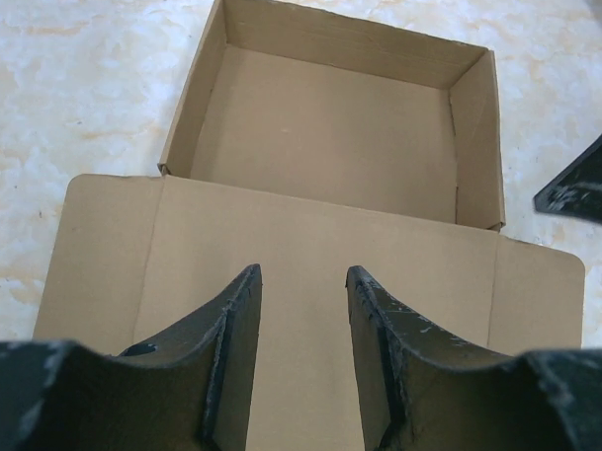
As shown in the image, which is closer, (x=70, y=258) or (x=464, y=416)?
(x=464, y=416)

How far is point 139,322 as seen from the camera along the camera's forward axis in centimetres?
25.1

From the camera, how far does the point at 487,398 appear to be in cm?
4.3

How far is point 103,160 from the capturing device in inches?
13.36

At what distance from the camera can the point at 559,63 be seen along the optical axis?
0.45m

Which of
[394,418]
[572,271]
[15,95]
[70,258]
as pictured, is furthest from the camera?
[15,95]

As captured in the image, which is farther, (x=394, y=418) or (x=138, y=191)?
(x=138, y=191)

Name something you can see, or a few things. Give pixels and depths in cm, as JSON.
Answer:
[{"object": "flat lid panel", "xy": [311, 246], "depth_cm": 27.5}, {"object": "shallow tray", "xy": [331, 128], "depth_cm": 37.9}]

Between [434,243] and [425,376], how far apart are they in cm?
23.9

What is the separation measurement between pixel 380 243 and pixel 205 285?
0.13 meters

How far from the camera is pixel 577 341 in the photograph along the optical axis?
0.27m

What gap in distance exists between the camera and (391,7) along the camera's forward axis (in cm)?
45.3

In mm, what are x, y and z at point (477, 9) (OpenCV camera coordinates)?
(219, -268, 470)

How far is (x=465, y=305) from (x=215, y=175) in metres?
0.23

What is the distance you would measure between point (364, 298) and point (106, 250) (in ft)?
0.67

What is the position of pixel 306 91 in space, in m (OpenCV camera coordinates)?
(0.006, -0.137, 0.392)

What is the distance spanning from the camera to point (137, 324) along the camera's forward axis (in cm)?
25.1

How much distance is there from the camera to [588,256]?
35.9 centimetres
